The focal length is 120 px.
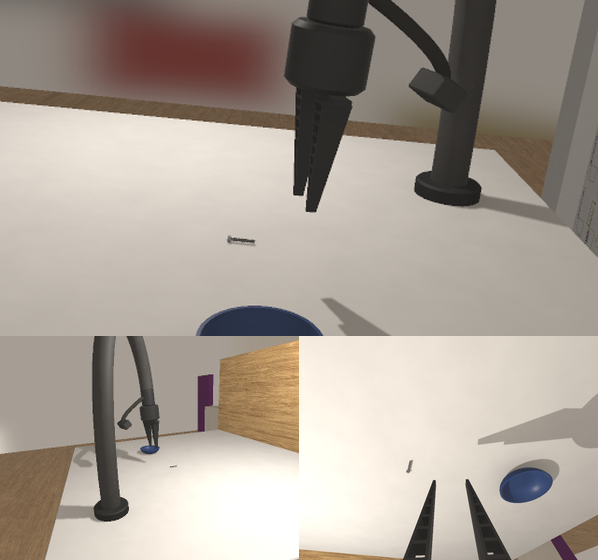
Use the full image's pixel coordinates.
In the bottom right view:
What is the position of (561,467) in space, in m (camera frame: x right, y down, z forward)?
(0.221, 0.038, 0.234)

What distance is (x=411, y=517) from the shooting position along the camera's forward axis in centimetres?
33.2

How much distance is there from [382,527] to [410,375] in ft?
1.388

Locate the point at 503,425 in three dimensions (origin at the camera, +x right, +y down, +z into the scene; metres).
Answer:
(0.085, -0.035, 0.185)

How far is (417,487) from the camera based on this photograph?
26.3 centimetres

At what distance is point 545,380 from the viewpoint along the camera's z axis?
152mm

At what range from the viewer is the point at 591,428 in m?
0.189

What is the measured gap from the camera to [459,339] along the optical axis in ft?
0.426

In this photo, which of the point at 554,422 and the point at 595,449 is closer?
the point at 554,422

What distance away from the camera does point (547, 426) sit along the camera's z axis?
18.6 centimetres

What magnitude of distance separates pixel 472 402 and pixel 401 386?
0.312 feet

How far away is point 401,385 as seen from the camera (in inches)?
6.05

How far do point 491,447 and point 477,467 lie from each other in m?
0.050

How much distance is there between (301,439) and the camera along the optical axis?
0.195 metres

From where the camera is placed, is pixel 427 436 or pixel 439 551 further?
pixel 439 551

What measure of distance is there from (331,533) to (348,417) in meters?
0.438

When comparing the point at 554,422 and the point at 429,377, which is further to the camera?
the point at 554,422
